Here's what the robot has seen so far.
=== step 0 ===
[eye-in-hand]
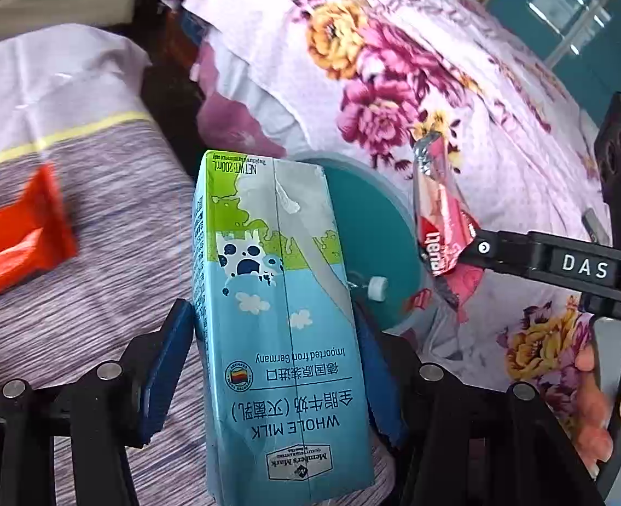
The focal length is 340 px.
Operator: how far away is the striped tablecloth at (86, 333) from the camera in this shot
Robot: approximately 17 cm
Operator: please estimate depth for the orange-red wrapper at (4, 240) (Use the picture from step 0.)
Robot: approximately 14 cm
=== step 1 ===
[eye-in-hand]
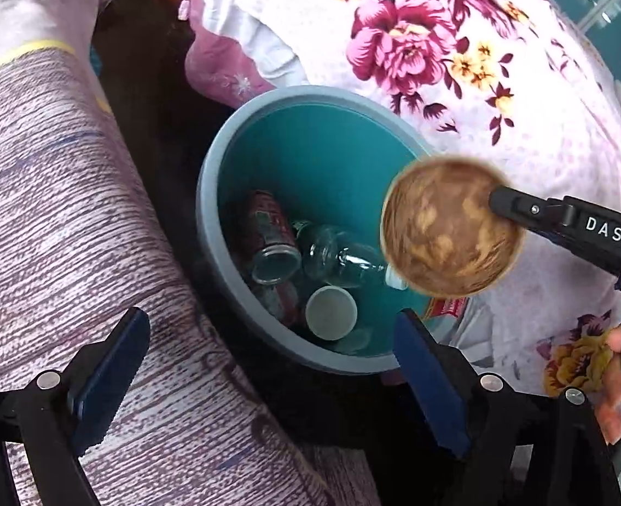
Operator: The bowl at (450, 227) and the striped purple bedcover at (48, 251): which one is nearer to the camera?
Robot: the striped purple bedcover
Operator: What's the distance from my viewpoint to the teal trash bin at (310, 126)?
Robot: approximately 30 cm
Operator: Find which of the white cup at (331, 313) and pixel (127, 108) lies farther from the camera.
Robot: pixel (127, 108)
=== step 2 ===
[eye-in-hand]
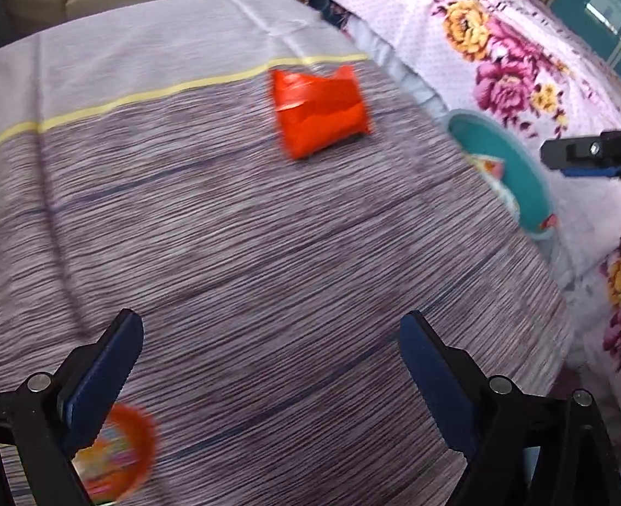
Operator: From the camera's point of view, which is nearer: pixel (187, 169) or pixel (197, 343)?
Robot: pixel (197, 343)
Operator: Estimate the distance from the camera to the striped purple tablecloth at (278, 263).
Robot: approximately 20 cm
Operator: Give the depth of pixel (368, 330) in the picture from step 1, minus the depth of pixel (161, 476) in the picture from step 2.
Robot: 21 cm
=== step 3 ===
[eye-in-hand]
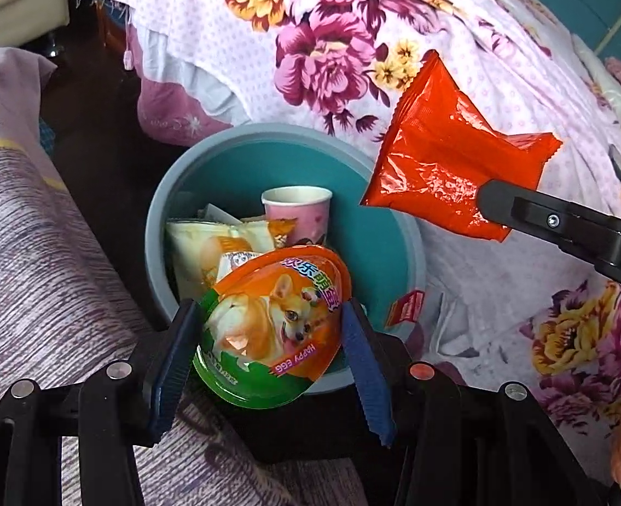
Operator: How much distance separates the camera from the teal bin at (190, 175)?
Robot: approximately 26 cm
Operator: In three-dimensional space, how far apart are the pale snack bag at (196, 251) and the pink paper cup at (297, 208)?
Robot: approximately 10 cm
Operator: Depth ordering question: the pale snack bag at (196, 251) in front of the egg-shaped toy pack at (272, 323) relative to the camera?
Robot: nope
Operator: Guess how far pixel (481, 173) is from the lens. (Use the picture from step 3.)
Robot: approximately 13 cm
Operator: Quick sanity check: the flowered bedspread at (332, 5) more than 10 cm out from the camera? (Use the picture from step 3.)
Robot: yep
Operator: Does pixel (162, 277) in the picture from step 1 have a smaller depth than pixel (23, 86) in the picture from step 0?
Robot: yep
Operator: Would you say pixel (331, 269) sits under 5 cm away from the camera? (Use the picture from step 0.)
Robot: nope
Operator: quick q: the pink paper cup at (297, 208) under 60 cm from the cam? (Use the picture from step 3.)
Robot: yep
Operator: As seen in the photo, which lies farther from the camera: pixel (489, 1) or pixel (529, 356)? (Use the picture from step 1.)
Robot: pixel (529, 356)
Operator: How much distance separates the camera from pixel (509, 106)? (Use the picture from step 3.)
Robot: approximately 24 cm
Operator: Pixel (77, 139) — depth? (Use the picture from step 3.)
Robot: approximately 73 cm
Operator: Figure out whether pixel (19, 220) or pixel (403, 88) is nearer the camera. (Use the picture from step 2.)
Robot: pixel (19, 220)
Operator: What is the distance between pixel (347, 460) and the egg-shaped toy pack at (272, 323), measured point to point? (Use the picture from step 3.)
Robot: approximately 23 cm
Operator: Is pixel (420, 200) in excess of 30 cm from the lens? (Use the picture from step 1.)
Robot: nope
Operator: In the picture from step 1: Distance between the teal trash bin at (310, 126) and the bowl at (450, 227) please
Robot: approximately 16 cm
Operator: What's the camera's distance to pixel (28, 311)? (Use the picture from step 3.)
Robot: approximately 13 cm
